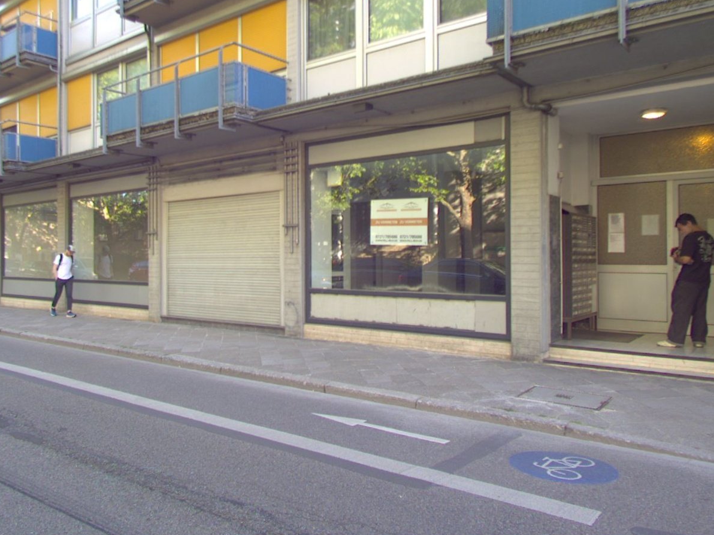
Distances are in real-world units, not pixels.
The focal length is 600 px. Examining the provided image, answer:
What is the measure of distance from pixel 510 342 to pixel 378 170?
154 inches

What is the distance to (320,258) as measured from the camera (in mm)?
10680

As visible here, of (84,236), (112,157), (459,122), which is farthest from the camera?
(84,236)

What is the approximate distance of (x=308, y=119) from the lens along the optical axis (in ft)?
31.5

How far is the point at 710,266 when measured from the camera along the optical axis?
8273 millimetres

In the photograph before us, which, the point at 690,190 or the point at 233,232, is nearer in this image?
the point at 690,190

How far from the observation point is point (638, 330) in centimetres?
988

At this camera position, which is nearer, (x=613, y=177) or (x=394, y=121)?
(x=394, y=121)

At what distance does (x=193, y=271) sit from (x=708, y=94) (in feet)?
29.5

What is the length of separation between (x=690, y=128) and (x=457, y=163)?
3285mm

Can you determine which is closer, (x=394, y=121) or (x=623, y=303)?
(x=394, y=121)

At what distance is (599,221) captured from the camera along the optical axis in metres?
10.1

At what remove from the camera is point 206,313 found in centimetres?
1191

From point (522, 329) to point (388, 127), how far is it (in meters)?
3.54

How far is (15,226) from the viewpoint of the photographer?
685 inches

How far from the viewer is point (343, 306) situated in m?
10.0

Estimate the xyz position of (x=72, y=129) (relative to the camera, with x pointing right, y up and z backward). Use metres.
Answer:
(-7.45, 3.52, -14.71)

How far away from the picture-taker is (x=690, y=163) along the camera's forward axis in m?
9.46

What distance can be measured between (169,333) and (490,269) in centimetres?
945

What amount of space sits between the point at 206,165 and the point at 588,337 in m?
7.49

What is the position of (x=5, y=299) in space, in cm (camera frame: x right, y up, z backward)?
(-1062, -97, -1690)

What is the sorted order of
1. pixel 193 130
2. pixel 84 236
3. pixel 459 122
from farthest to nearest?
pixel 84 236 > pixel 193 130 > pixel 459 122

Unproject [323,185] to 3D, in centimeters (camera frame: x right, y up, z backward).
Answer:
(-62, 144, -1075)
